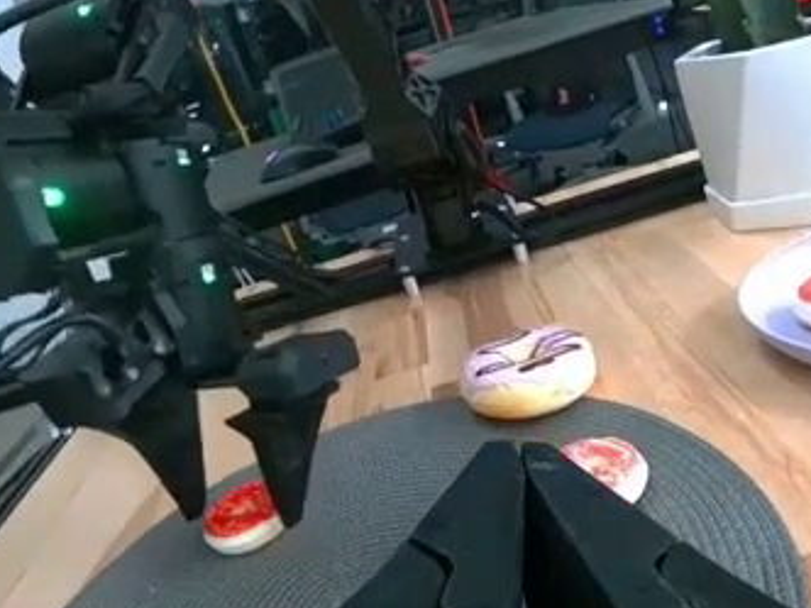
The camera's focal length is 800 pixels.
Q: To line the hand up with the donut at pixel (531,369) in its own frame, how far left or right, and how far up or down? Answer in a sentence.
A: The sideways and vertical offset from the gripper's axis to the donut at pixel (531,369) is 35 mm to the right and 125 mm down.
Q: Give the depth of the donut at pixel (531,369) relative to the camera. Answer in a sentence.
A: The donut at pixel (531,369) has a depth from the camera of 465 mm.
